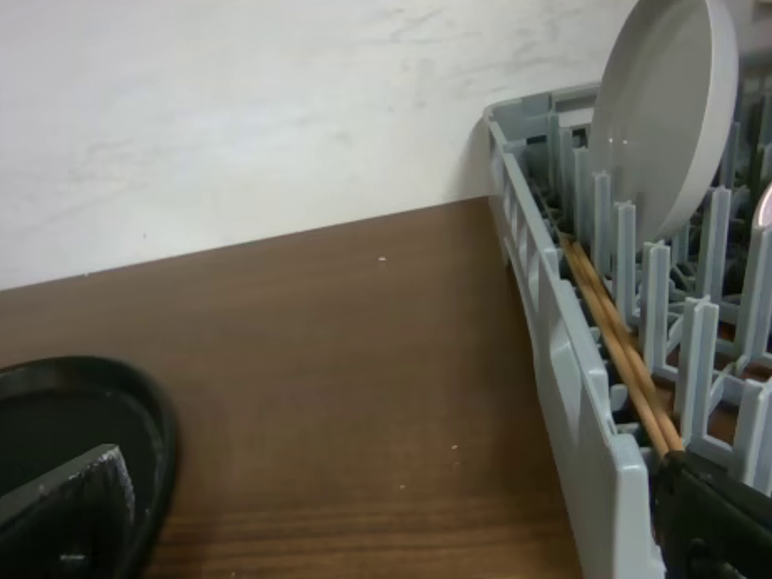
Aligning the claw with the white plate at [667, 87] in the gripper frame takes 0.20 m right and 0.04 m up.
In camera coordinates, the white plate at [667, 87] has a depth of 0.38 m.
